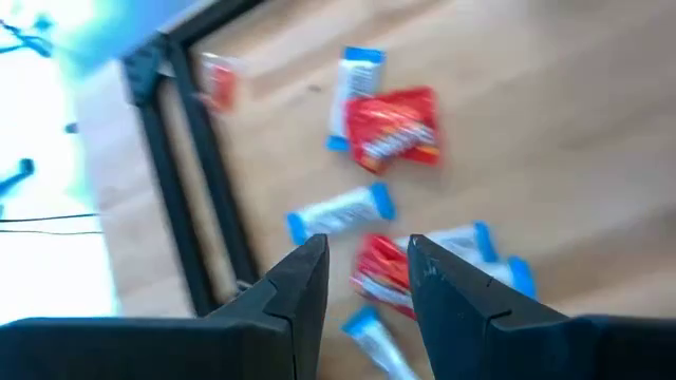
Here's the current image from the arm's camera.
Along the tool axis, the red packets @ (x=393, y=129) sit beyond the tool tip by 20 cm.
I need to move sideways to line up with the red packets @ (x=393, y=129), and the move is 3 cm to the right.
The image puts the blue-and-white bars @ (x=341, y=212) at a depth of 31 cm.
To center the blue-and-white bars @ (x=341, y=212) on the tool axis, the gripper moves 1 cm to the left and 7 cm down.
